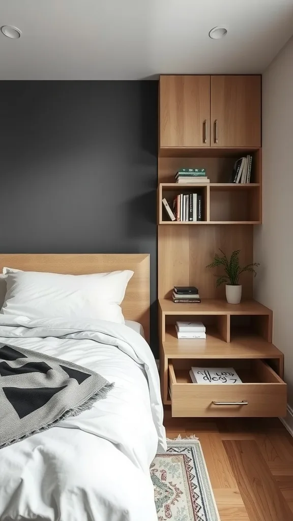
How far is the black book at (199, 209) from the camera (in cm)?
267.8
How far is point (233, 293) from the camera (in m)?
2.66
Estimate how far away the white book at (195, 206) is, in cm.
265.8
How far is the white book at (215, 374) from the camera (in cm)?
236.9
